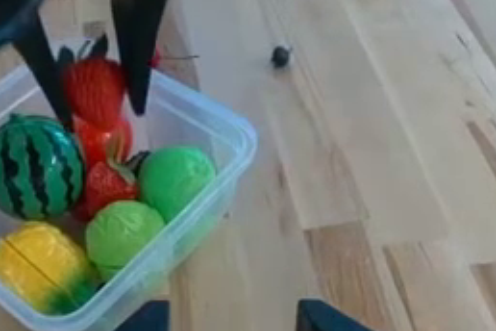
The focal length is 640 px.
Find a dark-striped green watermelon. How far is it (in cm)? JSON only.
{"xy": [31, 152], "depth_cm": 36.9}
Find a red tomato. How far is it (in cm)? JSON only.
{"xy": [97, 139], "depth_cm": 37.5}
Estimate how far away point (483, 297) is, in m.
0.369
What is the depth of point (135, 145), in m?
0.414
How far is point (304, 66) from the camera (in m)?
0.504
